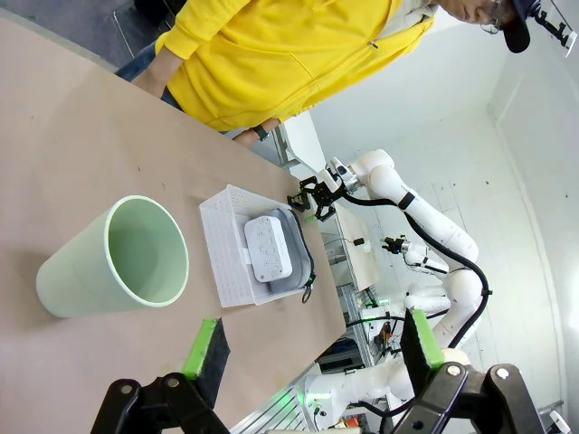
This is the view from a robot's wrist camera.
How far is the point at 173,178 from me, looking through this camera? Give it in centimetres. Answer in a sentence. The camera is 53.8 cm from the point at 173,178.
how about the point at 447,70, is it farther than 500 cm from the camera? no
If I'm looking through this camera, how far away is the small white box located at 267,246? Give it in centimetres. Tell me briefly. Looks like 68.5 cm.
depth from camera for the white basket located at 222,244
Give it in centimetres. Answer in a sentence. The depth is 55.3 cm.
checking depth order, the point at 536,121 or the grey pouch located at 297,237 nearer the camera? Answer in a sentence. The grey pouch located at 297,237 is closer.
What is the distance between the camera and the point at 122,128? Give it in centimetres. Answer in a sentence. It's 45.1 cm away.
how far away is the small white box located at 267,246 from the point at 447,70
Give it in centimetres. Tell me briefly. Approximately 269.3 cm.
